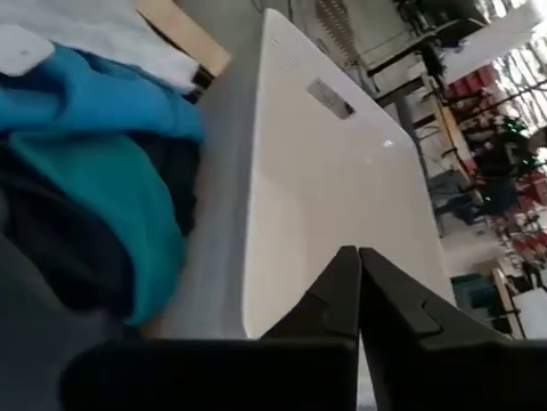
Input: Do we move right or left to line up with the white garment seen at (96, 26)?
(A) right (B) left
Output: B
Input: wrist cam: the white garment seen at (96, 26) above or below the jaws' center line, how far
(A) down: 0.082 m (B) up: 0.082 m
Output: B
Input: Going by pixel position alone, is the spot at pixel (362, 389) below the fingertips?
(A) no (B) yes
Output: B
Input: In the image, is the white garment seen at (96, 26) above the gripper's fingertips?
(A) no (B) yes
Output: B
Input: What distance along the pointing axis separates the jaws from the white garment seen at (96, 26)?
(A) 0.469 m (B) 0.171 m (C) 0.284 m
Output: B
